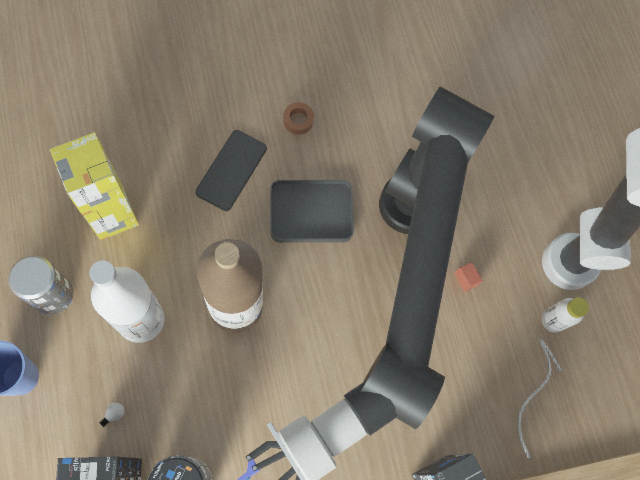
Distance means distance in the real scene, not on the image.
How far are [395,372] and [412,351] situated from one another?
3.6 centimetres

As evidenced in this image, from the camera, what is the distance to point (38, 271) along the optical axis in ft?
3.562

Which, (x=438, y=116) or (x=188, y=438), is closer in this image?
(x=438, y=116)

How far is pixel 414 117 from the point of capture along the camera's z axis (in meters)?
1.340

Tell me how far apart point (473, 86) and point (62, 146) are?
2.424ft

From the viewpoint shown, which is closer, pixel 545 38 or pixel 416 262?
pixel 416 262

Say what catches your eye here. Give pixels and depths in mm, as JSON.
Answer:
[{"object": "bulb", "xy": [112, 414], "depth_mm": 1126}]

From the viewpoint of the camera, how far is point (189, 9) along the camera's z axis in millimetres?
1373

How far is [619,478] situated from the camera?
117.5 centimetres

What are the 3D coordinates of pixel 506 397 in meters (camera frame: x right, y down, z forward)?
(0.303, 0.256, 1.203)

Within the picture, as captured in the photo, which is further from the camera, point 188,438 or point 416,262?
point 188,438

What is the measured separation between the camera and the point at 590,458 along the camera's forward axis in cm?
118.4

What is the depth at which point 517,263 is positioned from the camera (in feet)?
4.174

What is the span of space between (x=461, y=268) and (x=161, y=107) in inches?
23.32

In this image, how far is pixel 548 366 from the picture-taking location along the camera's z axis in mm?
1220

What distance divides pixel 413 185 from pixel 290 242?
0.782 feet

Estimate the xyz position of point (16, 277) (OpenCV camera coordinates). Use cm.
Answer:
(-44.3, 5.5, 108.1)

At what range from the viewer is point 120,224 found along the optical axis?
120.6cm
